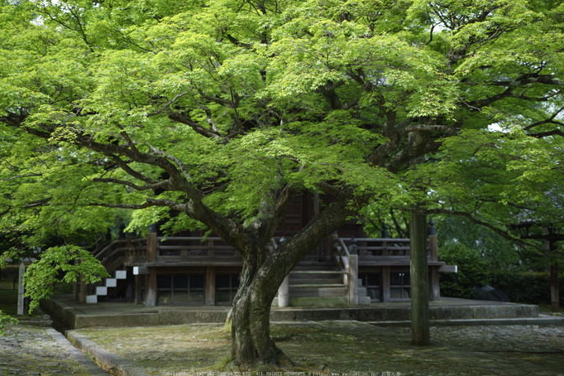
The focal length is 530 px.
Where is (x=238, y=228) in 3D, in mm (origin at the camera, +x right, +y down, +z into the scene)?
(-898, 830, 11055)

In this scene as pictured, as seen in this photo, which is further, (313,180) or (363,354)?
(363,354)

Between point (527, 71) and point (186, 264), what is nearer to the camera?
point (527, 71)

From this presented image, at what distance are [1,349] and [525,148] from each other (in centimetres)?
1123

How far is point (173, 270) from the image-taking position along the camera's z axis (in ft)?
61.5

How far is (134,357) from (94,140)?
14.2 ft

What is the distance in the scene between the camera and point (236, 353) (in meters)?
9.93

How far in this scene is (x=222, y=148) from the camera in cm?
1038

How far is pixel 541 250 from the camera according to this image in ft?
40.7

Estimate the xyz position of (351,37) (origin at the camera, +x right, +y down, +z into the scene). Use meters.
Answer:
(1.14, -2.44, 8.69)

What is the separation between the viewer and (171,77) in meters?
9.08

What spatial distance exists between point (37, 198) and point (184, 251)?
8.33m

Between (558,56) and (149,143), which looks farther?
(149,143)

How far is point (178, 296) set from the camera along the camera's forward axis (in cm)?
1886

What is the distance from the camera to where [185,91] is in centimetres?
978

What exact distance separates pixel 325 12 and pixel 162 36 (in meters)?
3.15

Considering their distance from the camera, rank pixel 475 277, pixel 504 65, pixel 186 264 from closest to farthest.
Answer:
pixel 504 65 < pixel 186 264 < pixel 475 277

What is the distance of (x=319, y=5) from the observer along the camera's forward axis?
989 centimetres

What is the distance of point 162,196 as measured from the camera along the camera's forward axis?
12230 mm

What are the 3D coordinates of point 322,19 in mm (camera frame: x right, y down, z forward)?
(698, -2869, 9106)

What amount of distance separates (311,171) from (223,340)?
17.4 ft

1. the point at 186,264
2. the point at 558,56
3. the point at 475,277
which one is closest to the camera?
the point at 558,56

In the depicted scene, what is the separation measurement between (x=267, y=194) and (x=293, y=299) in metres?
7.15
